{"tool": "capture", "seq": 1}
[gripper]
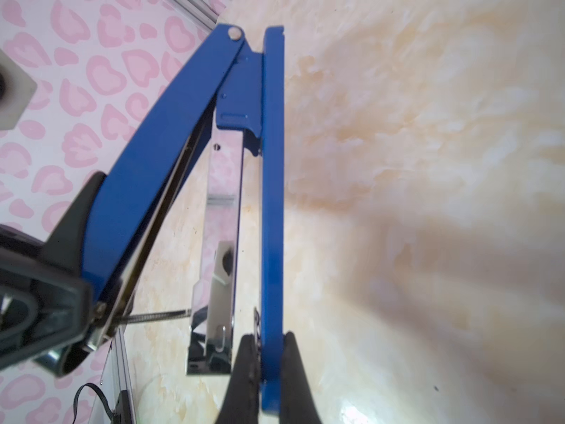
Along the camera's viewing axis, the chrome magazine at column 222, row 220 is 9.3 centimeters out.
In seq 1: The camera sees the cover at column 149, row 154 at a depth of 8.8 centimeters.
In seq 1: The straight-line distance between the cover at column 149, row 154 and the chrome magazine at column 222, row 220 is 3.7 centimeters.
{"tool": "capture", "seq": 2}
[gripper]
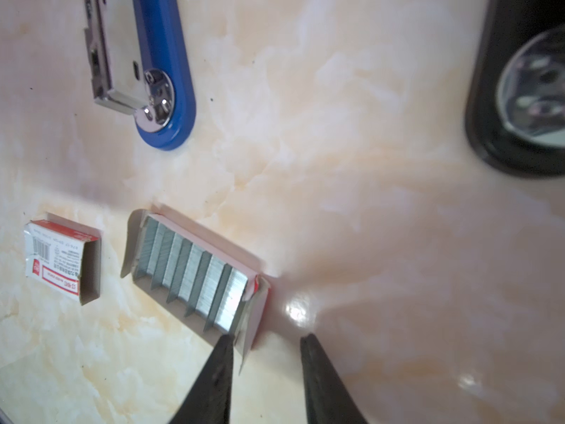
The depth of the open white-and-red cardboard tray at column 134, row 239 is 13.5 centimeters.
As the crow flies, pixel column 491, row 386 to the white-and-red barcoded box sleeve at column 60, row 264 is 22.8 centimeters.
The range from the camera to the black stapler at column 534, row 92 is 6.7 centimeters.
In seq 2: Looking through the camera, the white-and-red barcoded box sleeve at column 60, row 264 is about 14.9 centimeters away.
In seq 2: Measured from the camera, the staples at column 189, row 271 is 12.3 centimeters away.
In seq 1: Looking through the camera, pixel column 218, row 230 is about 9.2 centimeters away.
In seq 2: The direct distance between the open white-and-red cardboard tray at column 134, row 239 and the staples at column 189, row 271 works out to 4.3 centimeters.
